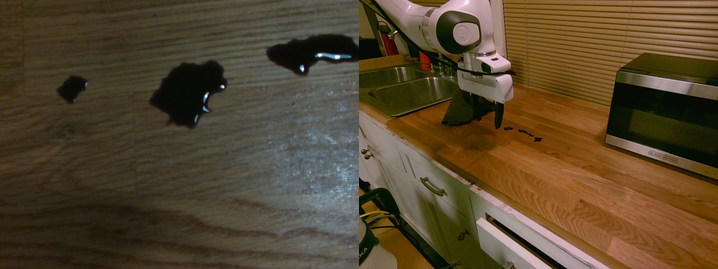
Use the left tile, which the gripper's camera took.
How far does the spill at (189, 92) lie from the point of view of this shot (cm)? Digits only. 22.7
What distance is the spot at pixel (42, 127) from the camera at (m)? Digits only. 0.223
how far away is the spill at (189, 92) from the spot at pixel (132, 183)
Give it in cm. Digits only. 5.1
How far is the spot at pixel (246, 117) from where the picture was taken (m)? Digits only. 0.227
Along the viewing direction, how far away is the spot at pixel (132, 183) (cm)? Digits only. 22.3
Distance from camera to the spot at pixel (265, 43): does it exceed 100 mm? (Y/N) Y
